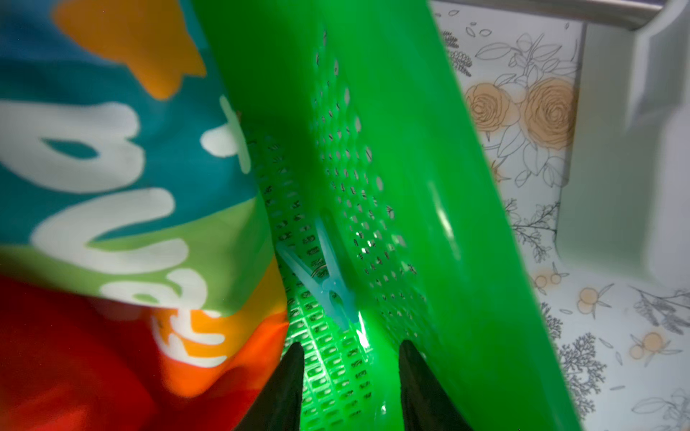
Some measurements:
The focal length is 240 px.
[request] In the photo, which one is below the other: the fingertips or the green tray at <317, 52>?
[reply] In the photo, the fingertips are below the green tray at <317, 52>.
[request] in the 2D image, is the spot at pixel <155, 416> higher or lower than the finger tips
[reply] In the 2D image, the spot at pixel <155, 416> appears lower than the finger tips.
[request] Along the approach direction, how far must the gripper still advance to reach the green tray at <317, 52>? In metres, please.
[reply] Looking down the gripper's axis, the fingertips are behind the green tray at <317, 52> by 0.019m.
